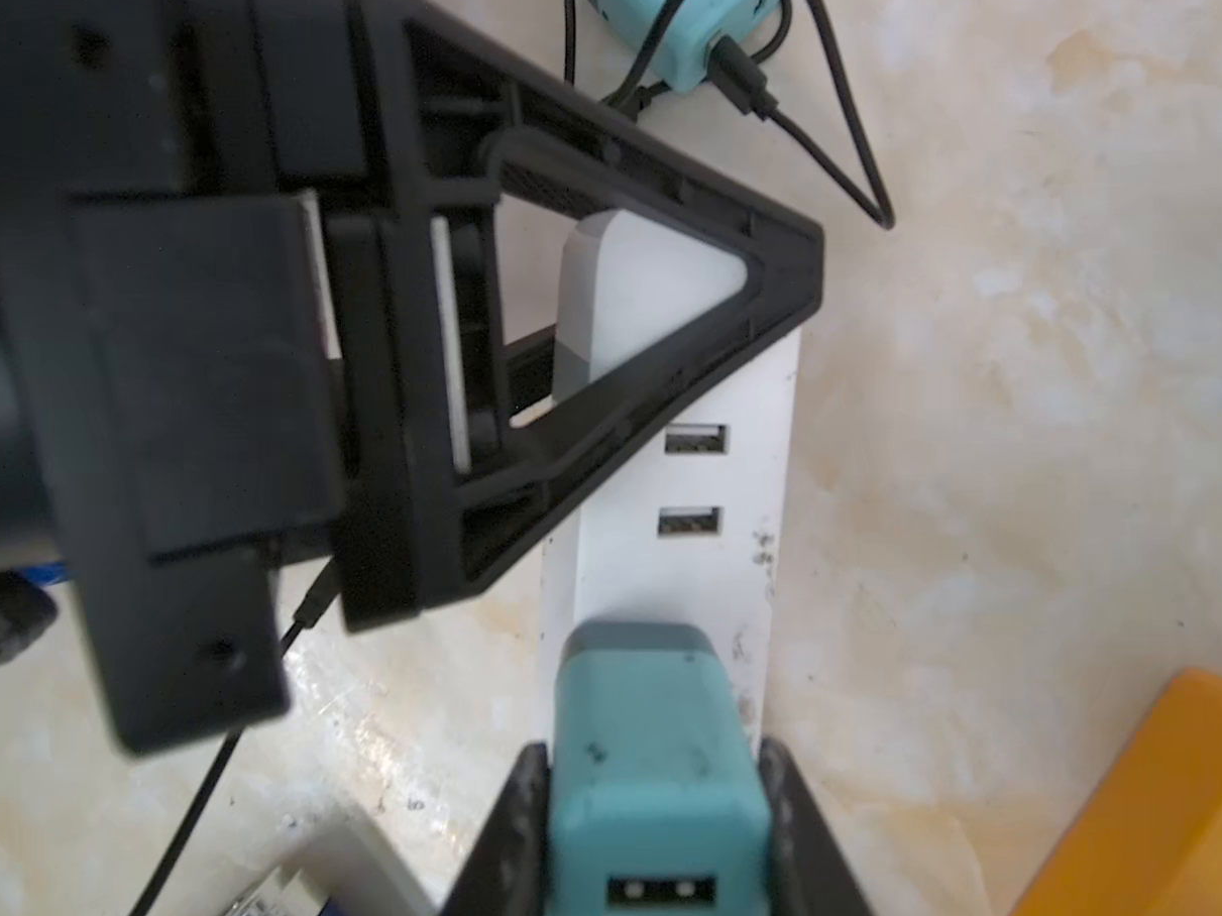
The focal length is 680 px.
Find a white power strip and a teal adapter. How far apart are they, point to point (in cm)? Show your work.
White power strip: at (664, 552), depth: about 12.0 cm
Teal adapter: at (658, 808), depth: about 7.4 cm
Gap across the image: about 1.7 cm
Depth gap = 12.0 - 7.4 = 4.6 cm
Distance = sqrt(gap across the image^2 + depth gap^2) = sqrt(1.7^2 + 4.6^2) = 4.9 cm
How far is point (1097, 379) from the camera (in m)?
0.189
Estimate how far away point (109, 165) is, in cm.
5.1
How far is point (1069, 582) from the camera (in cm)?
18.4
